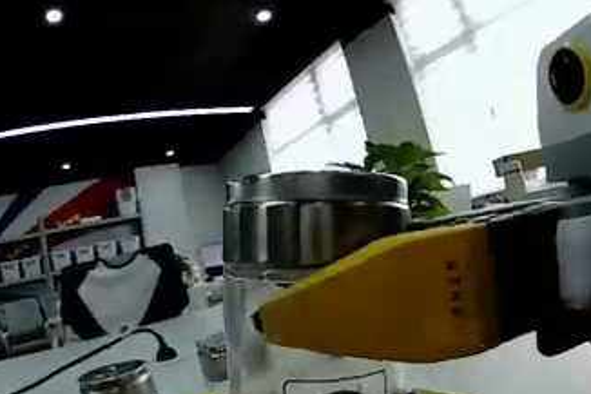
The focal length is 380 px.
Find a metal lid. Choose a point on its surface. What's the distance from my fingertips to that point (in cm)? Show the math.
Where the fingertips would meet: pixel (314, 376), depth ≈ 12.4 cm
Metal lid: pixel (287, 220), depth ≈ 8.7 cm
Forward = object depth - fingertip depth = 8.7 - 12.4 = -3.7 cm
Right of the fingertips ≈ -0.5 cm
Down from the fingertips ≈ -5.2 cm
Total distance = sqrt(forward^2 + right^2 + down^2) = sqrt((-3.7)^2 + (-0.5)^2 + (-5.2)^2) = 6.4 cm
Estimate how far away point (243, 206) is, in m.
0.092
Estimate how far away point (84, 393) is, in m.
0.158
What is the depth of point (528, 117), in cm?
205.7
